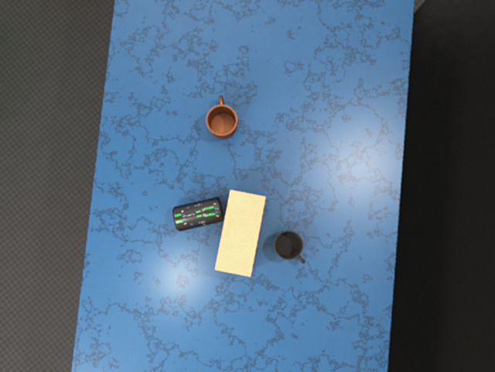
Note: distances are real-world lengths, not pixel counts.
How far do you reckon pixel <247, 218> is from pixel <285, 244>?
16 cm
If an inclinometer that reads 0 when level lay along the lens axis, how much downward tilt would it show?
87°
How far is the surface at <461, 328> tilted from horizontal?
90°
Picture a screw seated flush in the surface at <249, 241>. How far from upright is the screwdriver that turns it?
0°
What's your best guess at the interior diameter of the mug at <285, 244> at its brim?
7 cm
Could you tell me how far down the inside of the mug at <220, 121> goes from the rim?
7 cm
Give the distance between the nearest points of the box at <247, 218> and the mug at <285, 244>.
4 cm
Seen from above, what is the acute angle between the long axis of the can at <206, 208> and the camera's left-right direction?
13°
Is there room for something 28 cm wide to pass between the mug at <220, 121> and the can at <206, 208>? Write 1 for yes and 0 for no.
0
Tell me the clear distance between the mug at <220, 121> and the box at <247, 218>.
14 cm
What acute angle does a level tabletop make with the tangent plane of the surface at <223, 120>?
0°
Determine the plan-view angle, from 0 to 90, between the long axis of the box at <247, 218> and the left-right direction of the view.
79°
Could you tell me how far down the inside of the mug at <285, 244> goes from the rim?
5 cm
